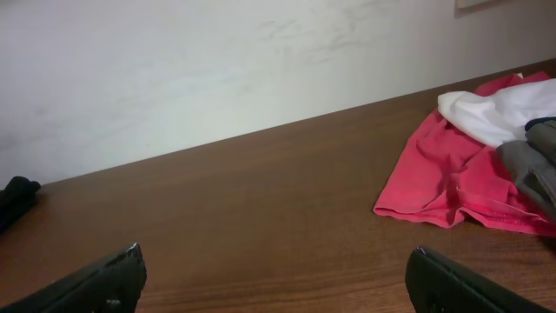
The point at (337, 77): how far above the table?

About 7.4 cm.

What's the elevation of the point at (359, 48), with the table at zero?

About 11.9 cm.

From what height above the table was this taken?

About 24.6 cm.

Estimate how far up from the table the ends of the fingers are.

About 17.2 cm.

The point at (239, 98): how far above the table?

About 8.4 cm.

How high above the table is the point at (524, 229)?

About 0.0 cm.

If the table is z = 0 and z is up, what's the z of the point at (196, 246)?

About 0.0 cm.

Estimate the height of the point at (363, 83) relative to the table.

About 4.6 cm.

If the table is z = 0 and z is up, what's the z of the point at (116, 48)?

About 25.0 cm.

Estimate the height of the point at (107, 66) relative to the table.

About 22.5 cm.

